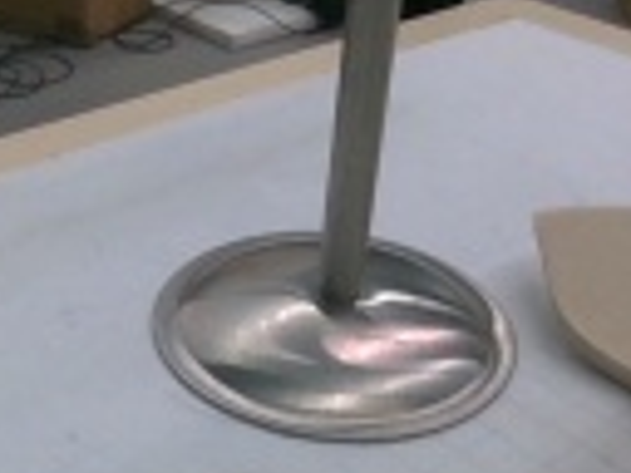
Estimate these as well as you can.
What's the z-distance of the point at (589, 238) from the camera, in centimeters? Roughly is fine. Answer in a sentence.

The point at (589, 238) sits 49 centimeters from the camera.

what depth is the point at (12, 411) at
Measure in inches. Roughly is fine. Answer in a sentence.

Relative to the camera, the point at (12, 411) sits at a depth of 15 inches.

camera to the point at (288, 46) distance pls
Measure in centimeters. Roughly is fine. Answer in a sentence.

Seen from the camera, the point at (288, 46) lies at a depth of 249 centimeters.

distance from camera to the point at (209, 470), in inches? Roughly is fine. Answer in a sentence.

The z-distance from the camera to the point at (209, 470) is 14 inches.

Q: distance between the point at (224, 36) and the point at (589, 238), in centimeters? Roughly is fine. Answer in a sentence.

The direct distance between the point at (224, 36) and the point at (589, 238) works out to 208 centimeters.

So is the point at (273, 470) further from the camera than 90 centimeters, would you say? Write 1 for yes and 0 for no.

0

